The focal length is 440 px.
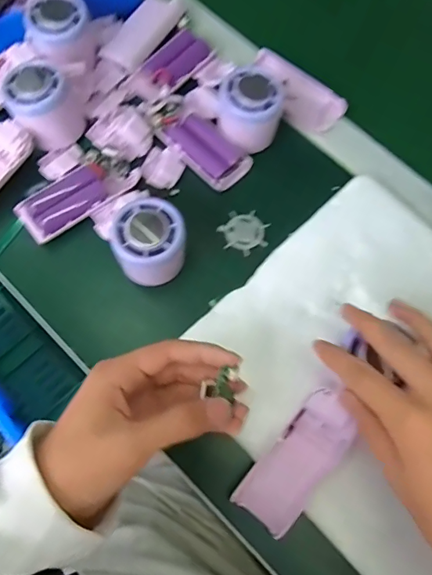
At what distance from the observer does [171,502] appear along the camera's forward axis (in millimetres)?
485

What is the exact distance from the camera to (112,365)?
0.921 feet

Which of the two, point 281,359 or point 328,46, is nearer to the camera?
point 281,359

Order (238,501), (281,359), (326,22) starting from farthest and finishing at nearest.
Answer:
(326,22) > (281,359) > (238,501)

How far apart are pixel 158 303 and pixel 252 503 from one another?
0.215 metres

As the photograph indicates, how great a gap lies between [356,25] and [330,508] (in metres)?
0.821

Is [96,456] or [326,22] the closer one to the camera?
[96,456]

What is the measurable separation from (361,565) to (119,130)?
39.4 centimetres

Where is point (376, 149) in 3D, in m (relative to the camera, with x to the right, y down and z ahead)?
(0.152, -0.131, 0.418)

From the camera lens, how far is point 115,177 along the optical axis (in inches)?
15.59

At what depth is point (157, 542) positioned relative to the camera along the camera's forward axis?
433mm

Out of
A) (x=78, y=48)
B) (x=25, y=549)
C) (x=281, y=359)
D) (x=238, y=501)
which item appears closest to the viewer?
(x=25, y=549)

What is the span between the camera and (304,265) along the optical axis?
1.246 feet

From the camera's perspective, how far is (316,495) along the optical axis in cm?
31.3

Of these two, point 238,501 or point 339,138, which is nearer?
point 238,501

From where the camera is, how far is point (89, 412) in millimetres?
262

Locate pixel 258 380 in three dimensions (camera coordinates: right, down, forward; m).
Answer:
(0.033, 0.073, 0.347)

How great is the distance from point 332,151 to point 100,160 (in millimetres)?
213

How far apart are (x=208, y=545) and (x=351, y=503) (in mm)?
213

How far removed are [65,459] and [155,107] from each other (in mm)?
312

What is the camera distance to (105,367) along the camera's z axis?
0.281 meters

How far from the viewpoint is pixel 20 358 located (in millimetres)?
693

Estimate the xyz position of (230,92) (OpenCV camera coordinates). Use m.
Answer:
(0.013, -0.167, 0.379)
